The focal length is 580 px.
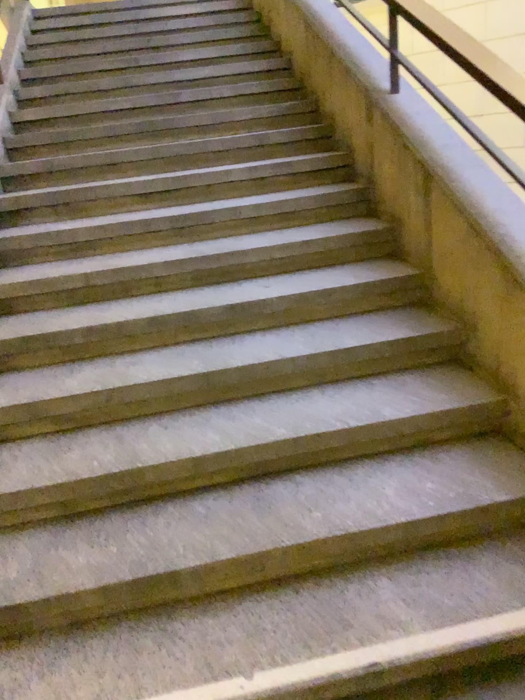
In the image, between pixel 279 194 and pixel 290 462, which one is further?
pixel 279 194

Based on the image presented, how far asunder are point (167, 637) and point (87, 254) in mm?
1831

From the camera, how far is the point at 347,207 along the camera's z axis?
303 cm

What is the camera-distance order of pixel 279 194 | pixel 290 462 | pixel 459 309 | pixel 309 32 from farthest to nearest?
pixel 309 32 → pixel 279 194 → pixel 459 309 → pixel 290 462

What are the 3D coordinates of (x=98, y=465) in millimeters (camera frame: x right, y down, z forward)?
(-530, 399, 1886)

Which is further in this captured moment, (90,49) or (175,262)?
(90,49)

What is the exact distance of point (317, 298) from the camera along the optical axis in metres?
2.50

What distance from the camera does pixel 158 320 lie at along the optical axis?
94.6 inches

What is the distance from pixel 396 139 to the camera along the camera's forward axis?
2.54 meters

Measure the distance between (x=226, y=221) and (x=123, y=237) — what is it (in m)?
0.54

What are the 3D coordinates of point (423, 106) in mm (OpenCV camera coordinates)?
(737, -1068, 2625)

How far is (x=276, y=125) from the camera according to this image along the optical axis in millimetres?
3584

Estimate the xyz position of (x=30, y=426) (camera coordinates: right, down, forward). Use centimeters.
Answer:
(-85, 31, 212)

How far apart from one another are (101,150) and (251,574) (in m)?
2.72

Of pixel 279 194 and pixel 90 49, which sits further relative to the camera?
pixel 90 49

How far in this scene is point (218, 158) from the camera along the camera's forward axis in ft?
11.0

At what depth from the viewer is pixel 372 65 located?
9.56 feet

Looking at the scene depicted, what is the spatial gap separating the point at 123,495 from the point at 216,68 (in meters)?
3.41

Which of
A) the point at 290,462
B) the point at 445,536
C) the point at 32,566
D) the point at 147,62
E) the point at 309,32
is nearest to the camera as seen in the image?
the point at 32,566

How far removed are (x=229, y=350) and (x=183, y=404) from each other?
290 mm

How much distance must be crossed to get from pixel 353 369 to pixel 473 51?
4.00ft

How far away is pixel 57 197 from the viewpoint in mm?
3125

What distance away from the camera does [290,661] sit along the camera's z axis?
146 cm
